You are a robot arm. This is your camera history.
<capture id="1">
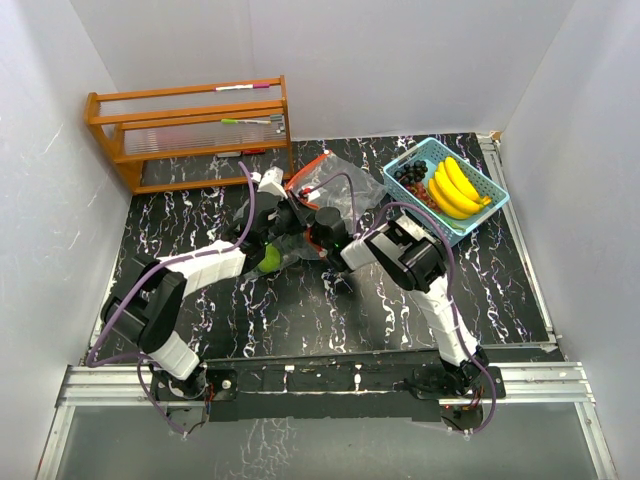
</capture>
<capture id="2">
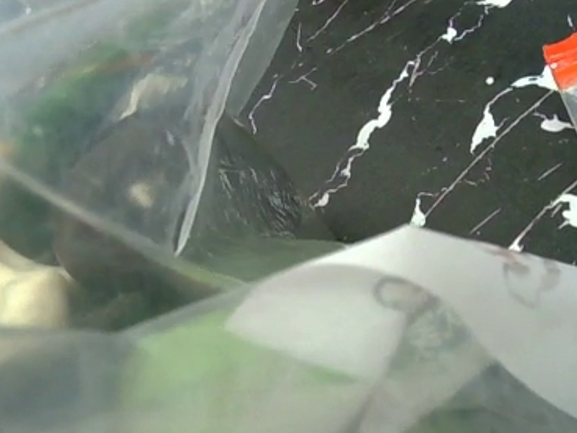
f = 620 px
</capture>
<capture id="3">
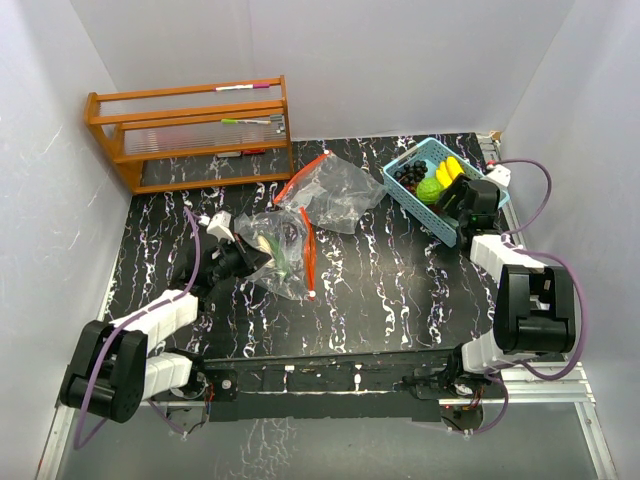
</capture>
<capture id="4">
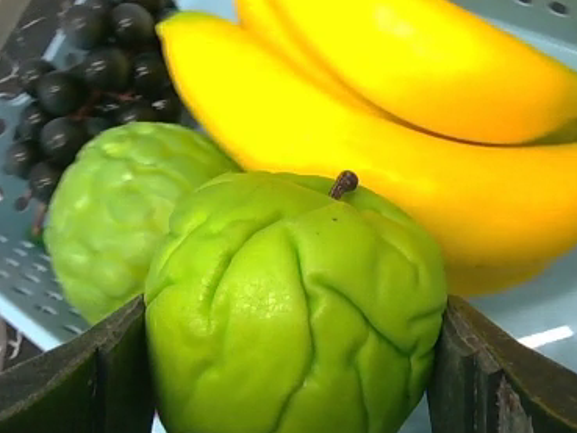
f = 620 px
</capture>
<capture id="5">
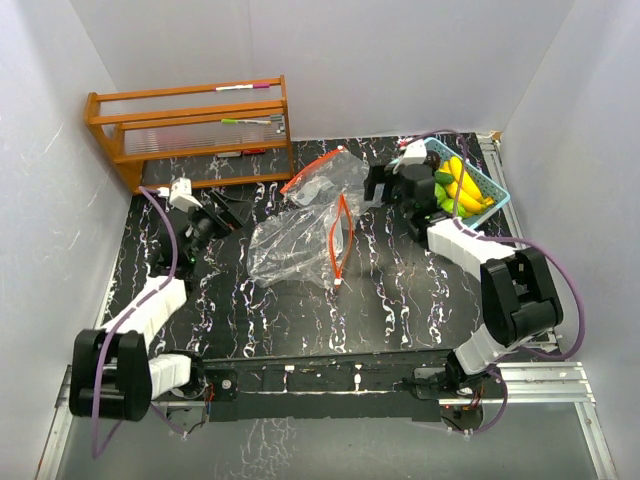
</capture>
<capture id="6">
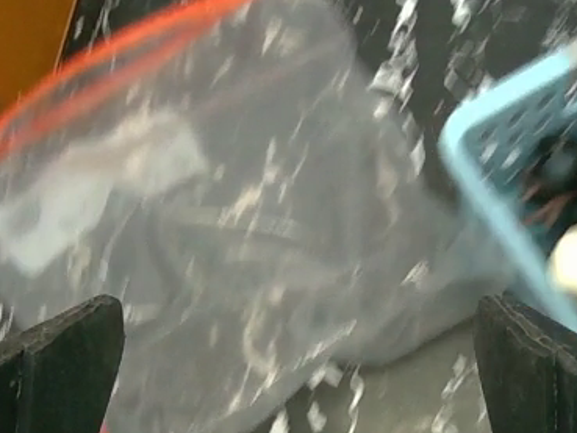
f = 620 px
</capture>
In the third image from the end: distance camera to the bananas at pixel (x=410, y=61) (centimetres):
16
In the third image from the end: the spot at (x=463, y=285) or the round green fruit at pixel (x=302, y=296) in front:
round green fruit at pixel (x=302, y=296)
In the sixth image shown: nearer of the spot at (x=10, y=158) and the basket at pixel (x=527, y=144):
basket at pixel (x=527, y=144)
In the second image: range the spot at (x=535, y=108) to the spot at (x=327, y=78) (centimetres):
8
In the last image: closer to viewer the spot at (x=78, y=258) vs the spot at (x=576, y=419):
spot at (x=576, y=419)
